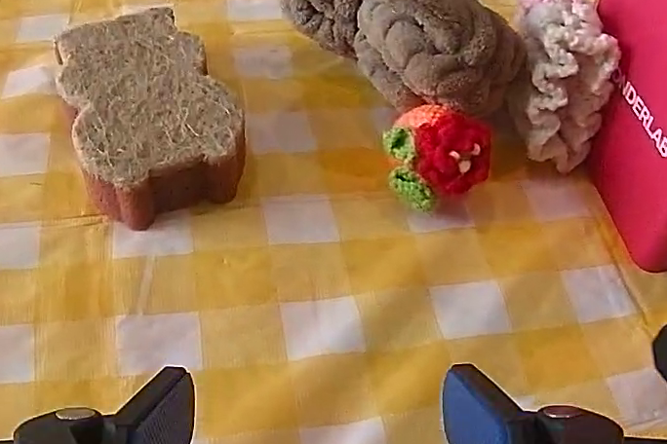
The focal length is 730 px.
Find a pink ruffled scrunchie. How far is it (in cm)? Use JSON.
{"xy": [565, 82], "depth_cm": 32.5}
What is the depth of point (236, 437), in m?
0.255
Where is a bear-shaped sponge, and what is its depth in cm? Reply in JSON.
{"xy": [150, 111], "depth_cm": 31.9}
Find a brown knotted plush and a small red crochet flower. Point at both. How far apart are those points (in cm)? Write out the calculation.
Brown knotted plush: pixel (401, 37), depth ≈ 31.5 cm
Small red crochet flower: pixel (438, 153), depth ≈ 30.5 cm
Gap across the image ≈ 5.4 cm
Depth gap = 31.5 - 30.5 = 1.0 cm
Total distance = √(gap across the image² + depth gap²) = √(5.4² + 1.0²) = 5.5 cm
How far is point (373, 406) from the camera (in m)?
0.268
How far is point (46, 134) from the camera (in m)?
0.348
